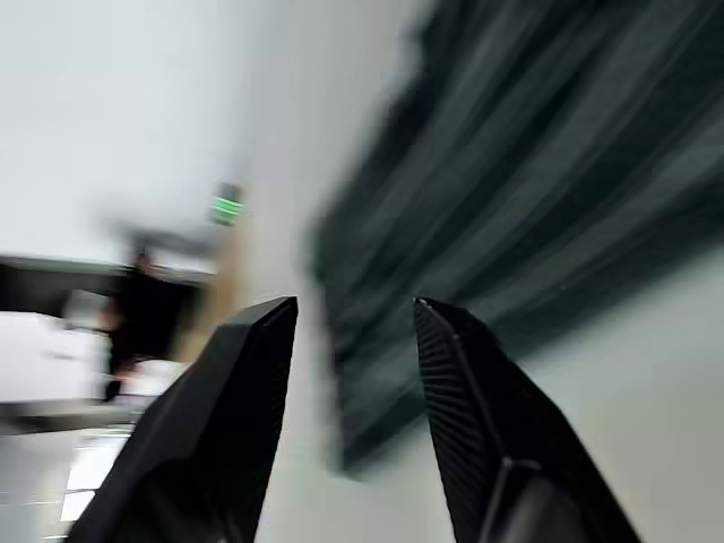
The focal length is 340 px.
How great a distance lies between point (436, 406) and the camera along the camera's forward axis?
8.1 cm

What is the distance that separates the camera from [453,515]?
7.2 cm

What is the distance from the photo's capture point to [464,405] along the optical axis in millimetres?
61

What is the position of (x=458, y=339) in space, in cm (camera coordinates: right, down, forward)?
(1.9, 1.0, 6.9)

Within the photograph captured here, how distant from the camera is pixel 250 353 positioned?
66 millimetres

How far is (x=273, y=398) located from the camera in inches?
3.01

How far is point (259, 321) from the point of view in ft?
0.238

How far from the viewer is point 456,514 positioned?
7.0cm

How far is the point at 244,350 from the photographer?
0.064 metres

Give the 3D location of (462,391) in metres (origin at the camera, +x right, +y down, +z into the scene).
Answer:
(0.018, 0.019, 0.062)

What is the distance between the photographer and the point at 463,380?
62mm
